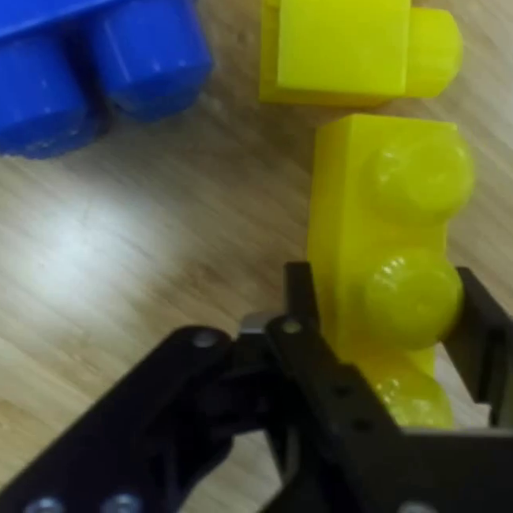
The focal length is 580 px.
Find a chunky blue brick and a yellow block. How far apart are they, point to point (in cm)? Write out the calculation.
Chunky blue brick: at (41, 24), depth ~ 11.5 cm
Yellow block: at (361, 50), depth ~ 15.7 cm
Offset in the image plane ~ 7.0 cm
Depth offset = 15.7 - 11.5 = 4.2 cm
Distance = sqrt(offset in the image plane**2 + depth offset**2) = sqrt(7.0**2 + 4.2**2) = 8.2 cm
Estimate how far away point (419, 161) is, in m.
0.149
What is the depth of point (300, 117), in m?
0.188
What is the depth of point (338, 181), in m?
0.162
